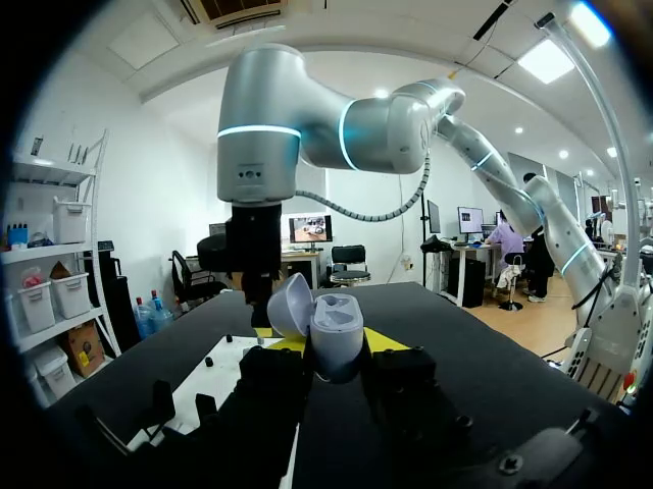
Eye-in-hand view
Give me the range from the camera to the point at (325, 264).
2.67 m.

quick q: the point at (317, 227) under 4.2 m from the cam?
Yes.

I'm wondering how far the point at (325, 264) is from the point at (250, 380).
2.61 m.

What's the distance to the point at (250, 380) from the camera position?
0.06 m.

please estimate depth for the point at (357, 80)
1.73 m.

In this photo, does the point at (490, 222) lie less than 4 m from the point the shot was taken from?
Yes.

